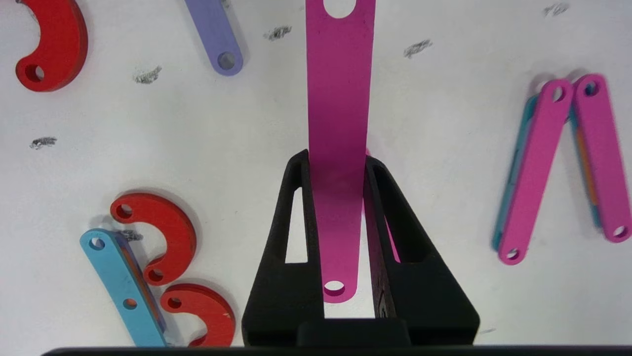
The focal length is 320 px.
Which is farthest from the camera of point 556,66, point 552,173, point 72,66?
point 552,173

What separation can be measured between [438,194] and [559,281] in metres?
0.133

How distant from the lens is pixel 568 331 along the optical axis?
269 mm

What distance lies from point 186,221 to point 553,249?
0.275 metres

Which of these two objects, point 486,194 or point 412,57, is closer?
point 412,57

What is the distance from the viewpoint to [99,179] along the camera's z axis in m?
0.207

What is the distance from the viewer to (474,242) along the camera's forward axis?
0.782ft

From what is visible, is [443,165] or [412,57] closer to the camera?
[412,57]

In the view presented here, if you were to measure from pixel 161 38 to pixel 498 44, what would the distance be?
20.7cm

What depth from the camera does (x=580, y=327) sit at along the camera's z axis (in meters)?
0.268

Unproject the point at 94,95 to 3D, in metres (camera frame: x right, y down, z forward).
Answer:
(-0.133, -0.049, 0.193)

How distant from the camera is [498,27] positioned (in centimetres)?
19.7

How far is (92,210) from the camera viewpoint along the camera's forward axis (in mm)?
213

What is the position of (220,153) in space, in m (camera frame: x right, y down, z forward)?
(-0.060, -0.014, 0.208)

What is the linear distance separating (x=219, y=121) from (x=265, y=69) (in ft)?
0.143

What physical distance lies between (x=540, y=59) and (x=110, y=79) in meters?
0.270

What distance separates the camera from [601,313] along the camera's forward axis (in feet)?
0.872

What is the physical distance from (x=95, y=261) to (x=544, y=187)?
305 millimetres

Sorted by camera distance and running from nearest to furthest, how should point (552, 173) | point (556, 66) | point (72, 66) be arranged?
point (72, 66), point (556, 66), point (552, 173)

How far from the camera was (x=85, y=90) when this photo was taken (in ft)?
0.629

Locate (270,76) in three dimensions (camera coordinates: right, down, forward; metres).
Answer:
(-0.026, -0.061, 0.197)

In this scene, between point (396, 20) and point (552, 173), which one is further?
point (552, 173)

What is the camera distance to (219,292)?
237 millimetres
